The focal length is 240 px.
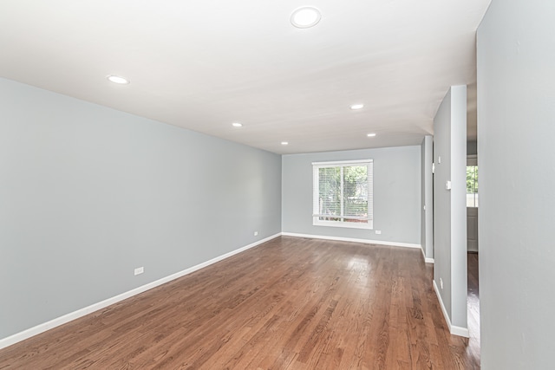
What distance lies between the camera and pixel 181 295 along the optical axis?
10.6 ft

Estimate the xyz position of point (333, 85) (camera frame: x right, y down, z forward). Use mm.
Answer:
(543, -969, 2326)

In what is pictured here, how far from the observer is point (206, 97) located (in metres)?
2.66

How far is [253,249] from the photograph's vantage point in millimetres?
5574

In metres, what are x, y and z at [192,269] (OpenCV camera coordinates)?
(-1.48, 1.45, 4.14)

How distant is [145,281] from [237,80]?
9.91 feet

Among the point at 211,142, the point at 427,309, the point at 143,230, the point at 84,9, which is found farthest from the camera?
the point at 211,142

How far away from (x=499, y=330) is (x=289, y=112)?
278 centimetres

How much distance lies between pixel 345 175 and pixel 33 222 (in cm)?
591

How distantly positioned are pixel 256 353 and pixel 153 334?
1.07m

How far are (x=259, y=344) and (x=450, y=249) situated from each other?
2065 mm

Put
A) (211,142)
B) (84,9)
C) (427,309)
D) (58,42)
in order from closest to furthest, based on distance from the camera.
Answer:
(84,9) < (58,42) < (427,309) < (211,142)

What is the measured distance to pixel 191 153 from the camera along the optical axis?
4176mm

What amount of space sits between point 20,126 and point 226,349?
2872mm

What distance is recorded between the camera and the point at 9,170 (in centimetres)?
223

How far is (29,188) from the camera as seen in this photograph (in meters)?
2.35

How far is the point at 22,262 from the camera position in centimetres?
229

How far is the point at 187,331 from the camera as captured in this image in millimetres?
2428

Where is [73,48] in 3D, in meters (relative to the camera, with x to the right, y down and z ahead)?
(-1.48, -0.99, 1.73)

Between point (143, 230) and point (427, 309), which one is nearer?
point (427, 309)

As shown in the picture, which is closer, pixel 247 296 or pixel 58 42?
pixel 58 42

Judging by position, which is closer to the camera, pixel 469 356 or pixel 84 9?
pixel 84 9

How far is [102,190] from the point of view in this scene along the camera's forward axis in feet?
9.64
